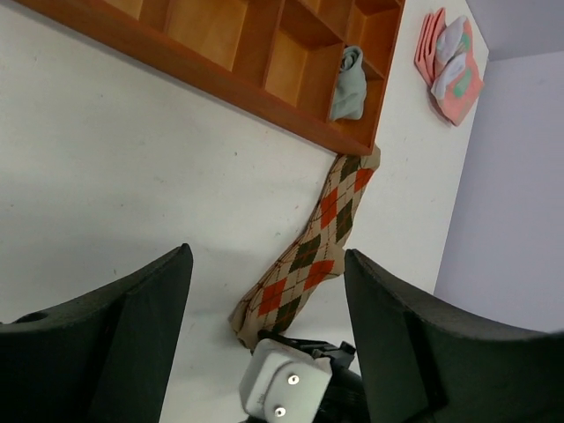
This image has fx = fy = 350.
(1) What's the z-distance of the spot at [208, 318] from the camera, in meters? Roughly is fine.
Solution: 0.33
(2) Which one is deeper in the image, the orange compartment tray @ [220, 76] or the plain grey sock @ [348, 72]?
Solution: plain grey sock
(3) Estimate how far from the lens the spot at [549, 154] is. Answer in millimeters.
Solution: 680
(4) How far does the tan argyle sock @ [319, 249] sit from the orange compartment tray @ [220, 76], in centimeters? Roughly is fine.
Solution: 23
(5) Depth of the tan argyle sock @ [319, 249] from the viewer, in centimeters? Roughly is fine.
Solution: 41
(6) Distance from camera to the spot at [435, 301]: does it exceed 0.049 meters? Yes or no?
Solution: yes
